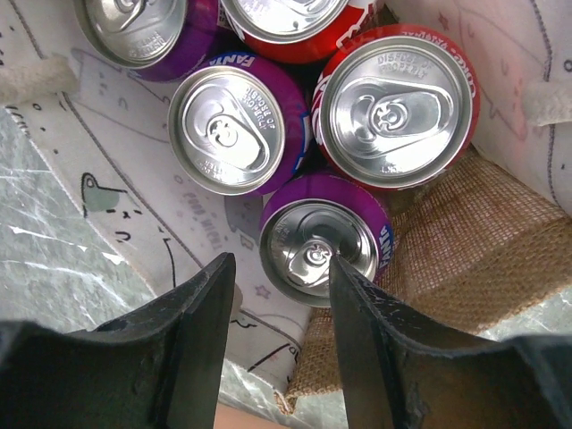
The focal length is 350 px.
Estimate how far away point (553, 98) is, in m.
0.101
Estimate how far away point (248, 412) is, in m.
0.375
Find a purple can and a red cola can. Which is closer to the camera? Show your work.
Purple can: at (320, 216), depth ≈ 15.1 cm
Red cola can: at (396, 105), depth ≈ 12.5 cm
Comparison: 12.5 < 15.1
Closer: red cola can
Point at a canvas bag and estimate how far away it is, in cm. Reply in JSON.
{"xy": [100, 134], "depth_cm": 14.5}
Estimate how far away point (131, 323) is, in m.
0.078
